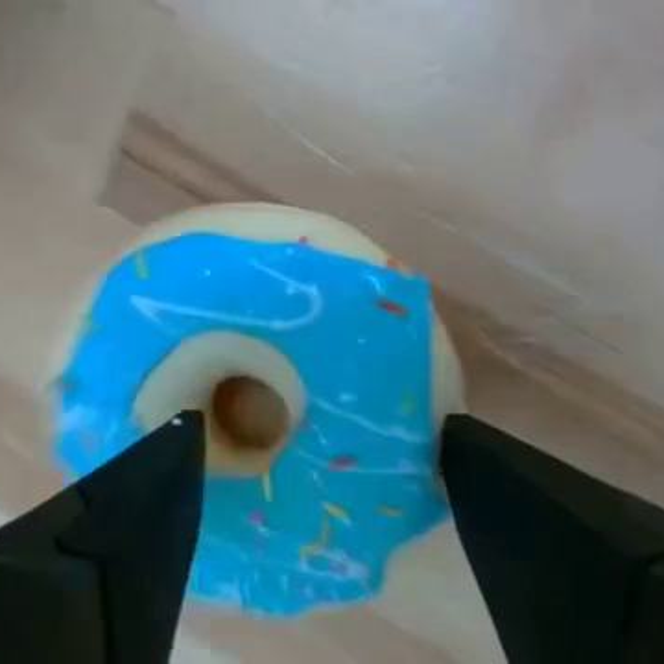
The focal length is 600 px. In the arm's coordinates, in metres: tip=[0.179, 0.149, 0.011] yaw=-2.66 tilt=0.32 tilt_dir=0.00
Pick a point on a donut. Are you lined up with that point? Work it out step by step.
Donut: pixel (255, 321)
Spot straight below the gripper: (326, 437)
Error right in the image ≈ -0.011 m
Error up in the image ≈ 0.022 m
Image right, in the arm's axes = (cos(yaw), sin(yaw)) = (cos(-2.66), sin(-2.66)) = (-0.886, -0.463)
Image up, in the arm's axes = (-sin(yaw), cos(yaw)) = (0.463, -0.886)
Move = error right × image right + error up × image up = -0.011 × (-0.886, -0.463) + 0.022 × (0.463, -0.886) = (0.020, -0.014) m
Target = tip + move = (0.179, 0.149) + (0.020, -0.014) = (0.199, 0.135) m
Length of the move = √(0.020² + (-0.014)²) = 0.024 m
Lined up (within 0.02 m)? 0.024 ≥ 0.02, so no
